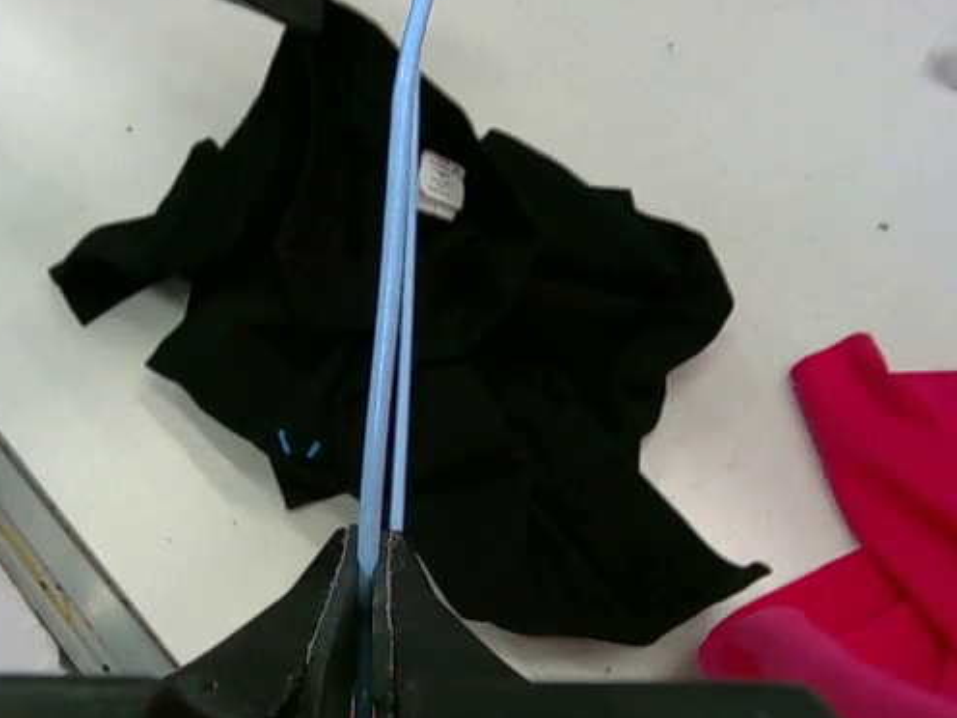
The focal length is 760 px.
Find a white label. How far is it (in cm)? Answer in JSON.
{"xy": [438, 172], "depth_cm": 43.1}
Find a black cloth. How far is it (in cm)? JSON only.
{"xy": [560, 298], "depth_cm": 41.6}
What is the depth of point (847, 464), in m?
0.39
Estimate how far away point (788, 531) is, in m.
0.39
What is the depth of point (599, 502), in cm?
38.2
